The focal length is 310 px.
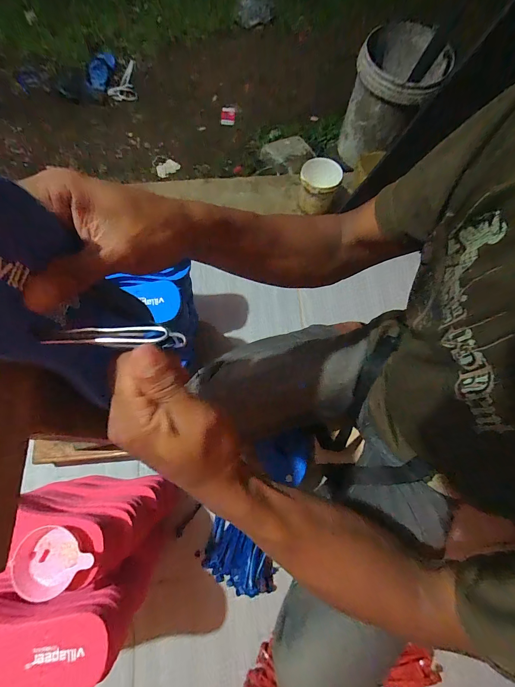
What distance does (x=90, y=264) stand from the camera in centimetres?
16.1

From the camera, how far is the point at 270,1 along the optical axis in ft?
4.699

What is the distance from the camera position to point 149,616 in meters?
0.566

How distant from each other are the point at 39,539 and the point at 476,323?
51.6cm

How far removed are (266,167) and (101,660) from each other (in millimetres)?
1408

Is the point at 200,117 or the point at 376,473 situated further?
the point at 200,117

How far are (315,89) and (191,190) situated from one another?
3.153ft

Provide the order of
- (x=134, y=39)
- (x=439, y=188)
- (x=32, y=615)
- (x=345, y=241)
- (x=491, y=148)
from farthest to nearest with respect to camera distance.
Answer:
(x=134, y=39), (x=32, y=615), (x=345, y=241), (x=439, y=188), (x=491, y=148)

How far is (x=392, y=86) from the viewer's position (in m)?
0.952

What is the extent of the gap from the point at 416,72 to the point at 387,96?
269mm

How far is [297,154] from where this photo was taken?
1283 millimetres

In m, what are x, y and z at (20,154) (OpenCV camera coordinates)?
(-1.050, -0.838, 1.373)

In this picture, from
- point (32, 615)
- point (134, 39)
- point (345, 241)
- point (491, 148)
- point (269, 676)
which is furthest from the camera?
point (134, 39)

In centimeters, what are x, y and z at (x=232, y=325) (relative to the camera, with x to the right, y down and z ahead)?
(-6.2, -4.5, 76.6)

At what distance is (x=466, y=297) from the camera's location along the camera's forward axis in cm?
25.0

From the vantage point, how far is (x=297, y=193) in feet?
3.358

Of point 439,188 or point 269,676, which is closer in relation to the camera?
point 439,188

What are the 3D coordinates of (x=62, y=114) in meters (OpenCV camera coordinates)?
(-0.858, -1.005, 1.359)

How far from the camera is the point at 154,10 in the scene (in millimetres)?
1557

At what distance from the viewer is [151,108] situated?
4.566 ft

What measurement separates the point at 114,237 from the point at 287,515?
21.2 cm

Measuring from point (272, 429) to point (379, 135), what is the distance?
3.807 ft

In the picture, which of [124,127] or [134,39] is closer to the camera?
[124,127]
